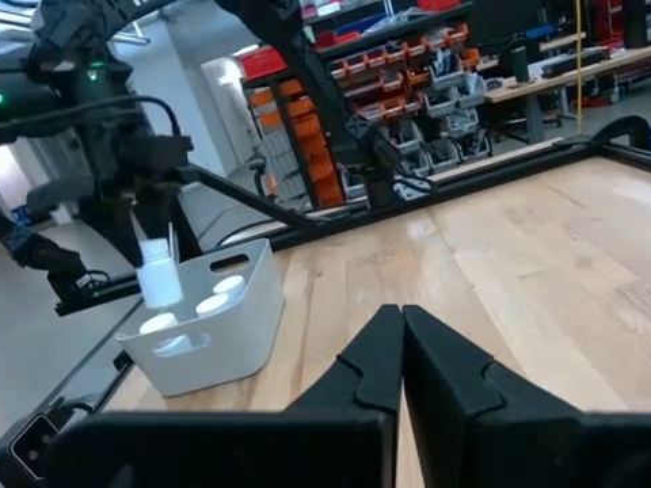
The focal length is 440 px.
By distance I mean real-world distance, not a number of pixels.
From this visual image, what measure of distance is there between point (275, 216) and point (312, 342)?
1.126ft

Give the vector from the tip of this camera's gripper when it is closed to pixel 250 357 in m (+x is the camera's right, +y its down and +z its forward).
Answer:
(-0.094, 0.097, 0.347)

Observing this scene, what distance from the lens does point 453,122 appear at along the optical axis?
8.330 ft

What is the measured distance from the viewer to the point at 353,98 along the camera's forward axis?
2591 mm

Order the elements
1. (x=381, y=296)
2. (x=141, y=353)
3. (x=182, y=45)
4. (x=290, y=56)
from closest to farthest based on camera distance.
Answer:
(x=141, y=353) < (x=381, y=296) < (x=290, y=56) < (x=182, y=45)

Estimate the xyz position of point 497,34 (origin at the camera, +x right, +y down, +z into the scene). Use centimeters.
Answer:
(134.1, -163.6, 333.8)

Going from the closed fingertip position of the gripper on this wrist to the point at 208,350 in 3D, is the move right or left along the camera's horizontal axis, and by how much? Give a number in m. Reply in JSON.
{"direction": "left", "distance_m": 0.133}

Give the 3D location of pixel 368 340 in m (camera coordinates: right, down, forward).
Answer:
(0.008, 0.018, 0.082)

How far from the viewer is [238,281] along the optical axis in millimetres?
515

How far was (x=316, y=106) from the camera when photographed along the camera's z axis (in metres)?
0.685

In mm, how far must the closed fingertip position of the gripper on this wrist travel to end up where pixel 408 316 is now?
14

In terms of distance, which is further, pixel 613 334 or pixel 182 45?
pixel 182 45

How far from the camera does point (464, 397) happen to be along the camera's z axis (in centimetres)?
6.0

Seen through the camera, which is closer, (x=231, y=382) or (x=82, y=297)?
(x=231, y=382)

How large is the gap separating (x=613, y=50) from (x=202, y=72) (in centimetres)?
433.4

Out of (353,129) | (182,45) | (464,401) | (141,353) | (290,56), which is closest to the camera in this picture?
(464,401)

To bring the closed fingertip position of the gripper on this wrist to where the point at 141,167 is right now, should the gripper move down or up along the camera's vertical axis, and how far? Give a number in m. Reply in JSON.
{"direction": "up", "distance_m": 0.099}

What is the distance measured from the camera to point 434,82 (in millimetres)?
2463

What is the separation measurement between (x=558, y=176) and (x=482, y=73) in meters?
2.420

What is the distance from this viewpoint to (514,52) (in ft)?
8.563

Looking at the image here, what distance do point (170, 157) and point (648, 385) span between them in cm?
46.3

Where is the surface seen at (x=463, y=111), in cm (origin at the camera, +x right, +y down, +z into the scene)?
(80.3, -77.0, 251.1)

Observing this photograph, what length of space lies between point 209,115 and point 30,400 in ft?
12.345

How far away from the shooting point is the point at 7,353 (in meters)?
3.311

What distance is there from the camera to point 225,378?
46.1 cm

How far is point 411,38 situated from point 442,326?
2714 millimetres
